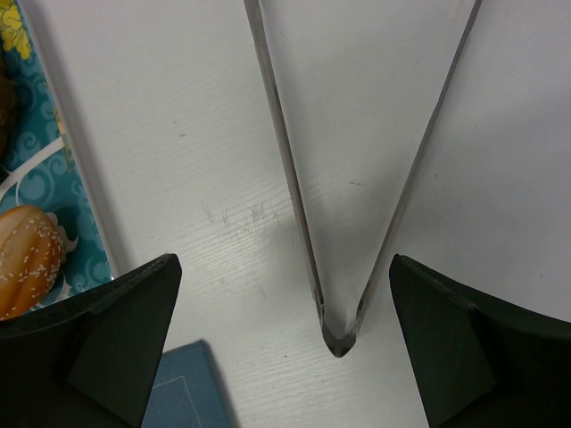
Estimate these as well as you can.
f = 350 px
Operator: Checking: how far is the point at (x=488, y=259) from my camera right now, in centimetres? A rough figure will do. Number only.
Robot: 20
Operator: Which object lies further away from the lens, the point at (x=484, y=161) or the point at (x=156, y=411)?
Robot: point at (x=156, y=411)
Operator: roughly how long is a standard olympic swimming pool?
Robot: 50 metres
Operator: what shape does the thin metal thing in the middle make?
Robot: a narrow v shape
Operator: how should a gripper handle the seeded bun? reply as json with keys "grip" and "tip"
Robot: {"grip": "gentle", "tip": "hold it by the sides and don't squash it"}
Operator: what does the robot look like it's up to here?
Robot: it seems to be lining up its gripper to pick up the thin metal thing on the table.
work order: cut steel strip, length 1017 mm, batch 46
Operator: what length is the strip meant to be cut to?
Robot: 1017 mm
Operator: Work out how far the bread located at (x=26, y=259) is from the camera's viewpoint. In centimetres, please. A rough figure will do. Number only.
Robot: 22
